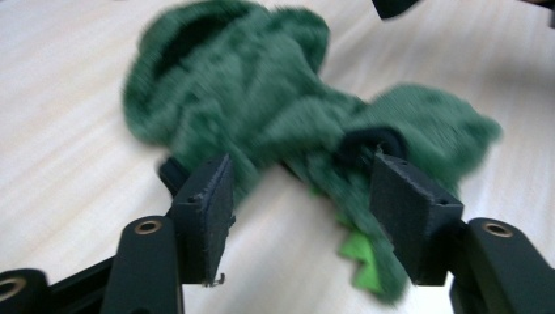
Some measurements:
What's the camera's distance to the point at (160, 47) (centimeters)? Number only.

19.8

Camera distance of the point at (338, 121) (centimeters)? Number only.

16.5

If I'm looking through this camera, how far away is the point at (30, 51) (centimeters)? Number only.

26.1

Along the viewing direction, how far away is the point at (68, 134) (centimeters)? Number only.

21.1

